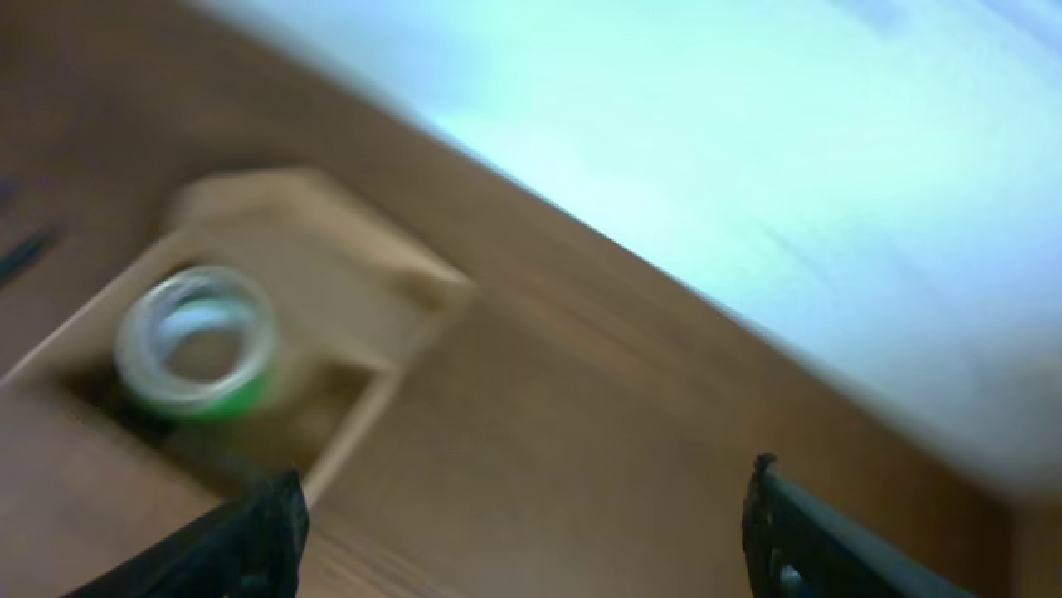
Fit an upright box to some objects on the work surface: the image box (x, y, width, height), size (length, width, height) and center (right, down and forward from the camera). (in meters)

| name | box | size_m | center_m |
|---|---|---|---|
| cardboard box | [5, 168, 468, 337] | [0.277, 0.263, 0.081] | [-0.217, 0.000, 0.440] |

